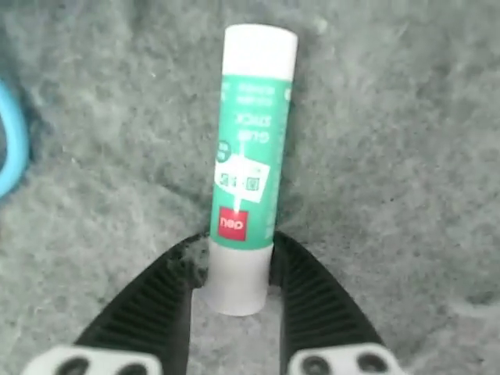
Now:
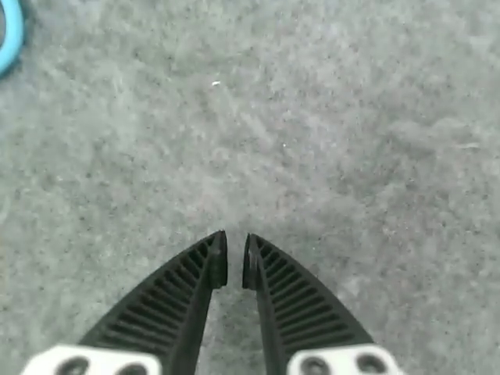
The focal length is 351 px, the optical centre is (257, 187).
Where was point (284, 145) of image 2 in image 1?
hidden
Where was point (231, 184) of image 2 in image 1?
[250, 326]
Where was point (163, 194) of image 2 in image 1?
hidden
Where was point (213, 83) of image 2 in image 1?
hidden
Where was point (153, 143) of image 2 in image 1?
hidden
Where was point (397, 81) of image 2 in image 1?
[469, 236]
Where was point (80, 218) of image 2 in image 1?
hidden
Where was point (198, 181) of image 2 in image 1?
[215, 319]
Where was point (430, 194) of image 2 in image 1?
[463, 358]
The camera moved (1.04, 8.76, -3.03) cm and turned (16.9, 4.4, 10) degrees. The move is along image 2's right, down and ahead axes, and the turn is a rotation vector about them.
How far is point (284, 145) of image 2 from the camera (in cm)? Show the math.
In image 1: hidden, so can't triangulate
Estimated depth: about 14.3 cm
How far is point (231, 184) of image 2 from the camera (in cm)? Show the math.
In image 1: (250, 326)
Lens distortion: small
Corrected for the turn = (250, 326) rotated by (-16.9, -4.4, -10) degrees = (258, 468)
Disparity in y = 468 - 184 = 284 px
Pixels from centre = 468 - 187 = 281 px
Depth = (focal length * move down - pixels from centre * move ahead) / disparity = (351 * 8.76 - 281 * (-3.03)) / 284 = (3074.76 - (-851.43)) / 284 = 3926.19 / 284 = 13.8 cm
